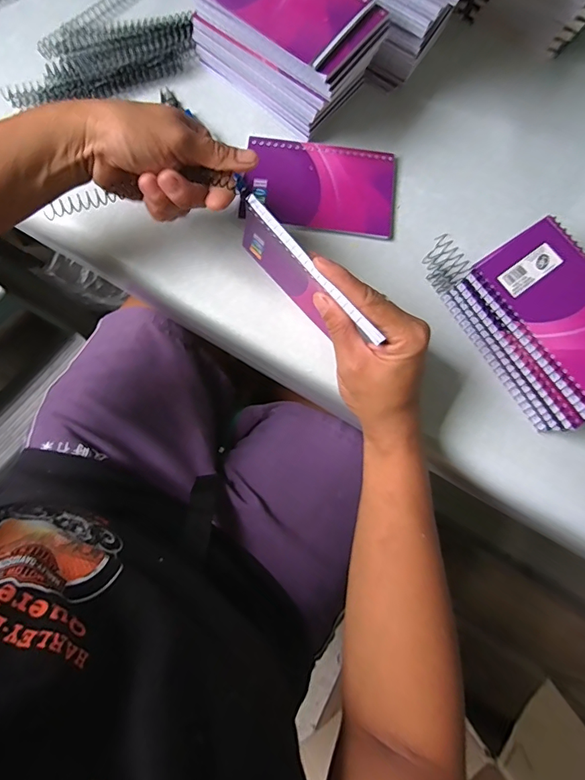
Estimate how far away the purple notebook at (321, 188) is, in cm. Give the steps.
Edges: (246, 177), (394, 197)
Real span ≈ 13.1 cm
Apparent span = √((394 - 246)² + (197 - 177)²) = 149 px
Focal length ≈ 440 px
Distance from the camera = focal length · real span / apparent span = 440 · 13.1 / 149 = 38.7 cm
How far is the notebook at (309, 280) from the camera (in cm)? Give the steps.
Edges: (244, 197), (380, 345)
Real span ≈ 14.7 cm
Apparent span = √((380 - 244)² + (345 - 197)²) = 201 px
Distance from the camera = focal length · real span / apparent span = 440 · 14.7 / 201 = 32.2 cm
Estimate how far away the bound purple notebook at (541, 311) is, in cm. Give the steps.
Edges: (469, 276), (584, 421)
Real span ≈ 13.7 cm
Apparent span = √((584 - 469)² + (421 - 276)²) = 185 px
Distance from the camera = focal length · real span / apparent span = 440 · 13.7 / 185 = 32.6 cm
